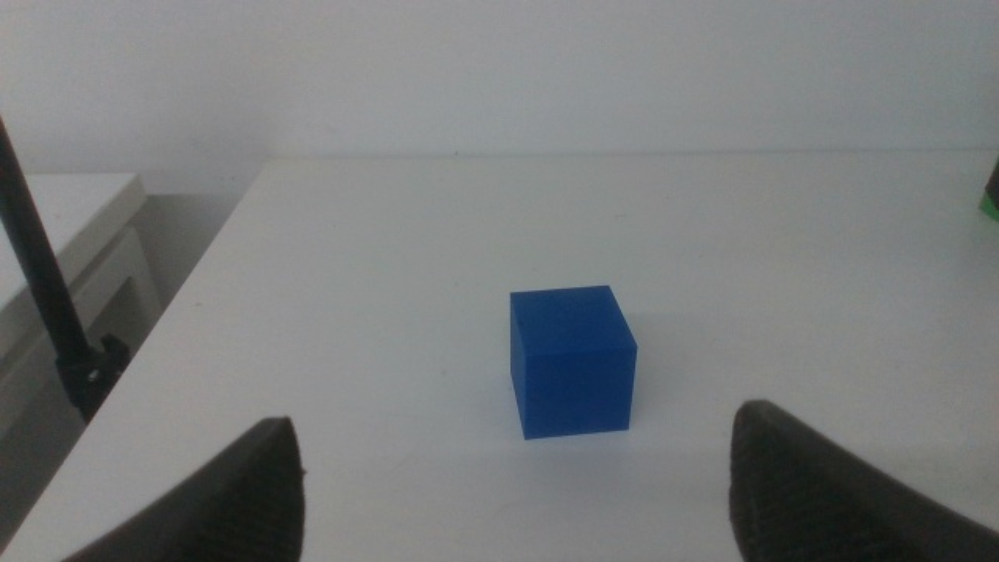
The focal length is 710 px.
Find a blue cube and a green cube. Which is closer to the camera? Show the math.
Blue cube: at (572, 358), depth ≈ 30.8 cm
Green cube: at (991, 209), depth ≈ 51.9 cm
Compare the depths: 30.8 < 51.9
Answer: blue cube
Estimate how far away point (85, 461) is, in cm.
33.0
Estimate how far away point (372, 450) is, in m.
0.33
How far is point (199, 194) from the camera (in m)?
0.66
